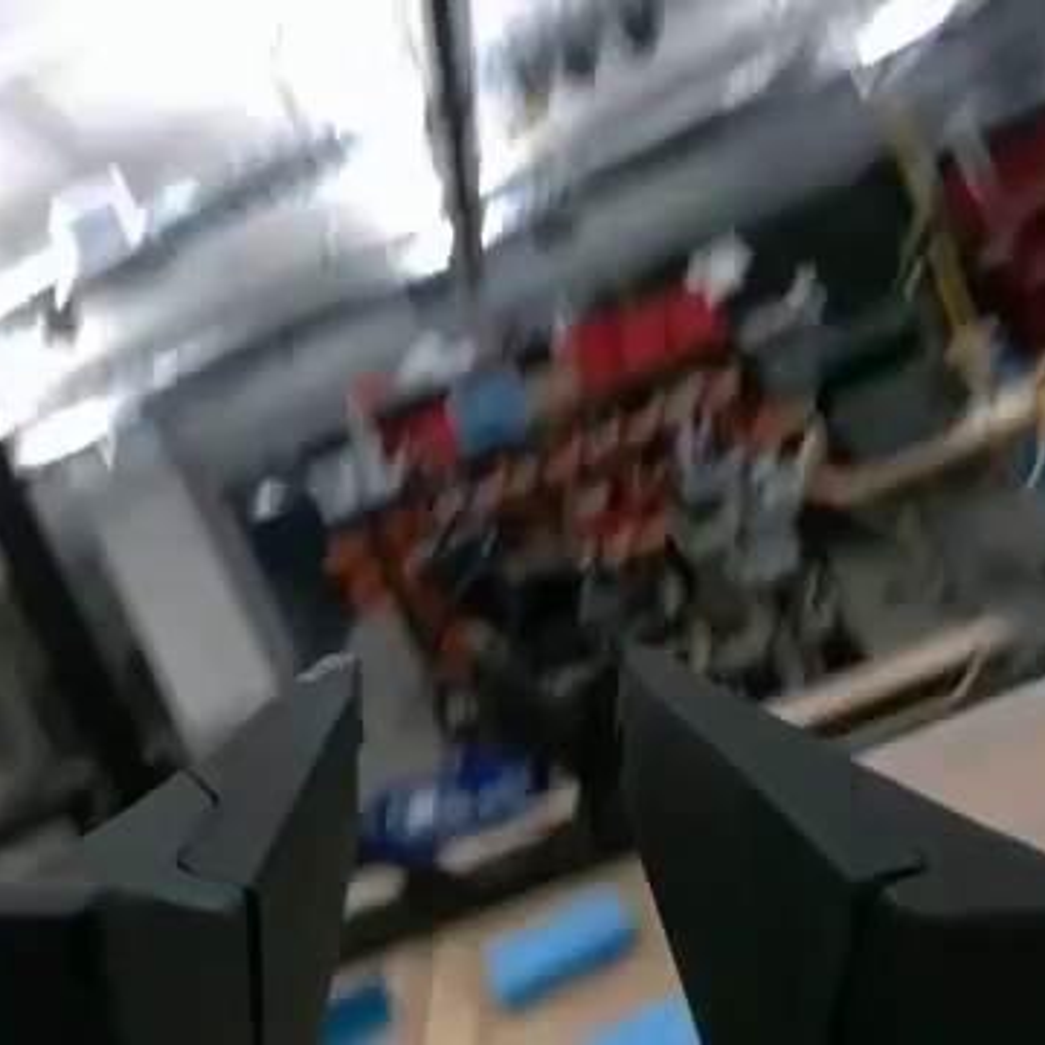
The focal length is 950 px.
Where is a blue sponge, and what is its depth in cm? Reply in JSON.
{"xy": [564, 947], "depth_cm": 64.7}
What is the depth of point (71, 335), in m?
4.316
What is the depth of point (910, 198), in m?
3.808
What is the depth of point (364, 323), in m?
4.203
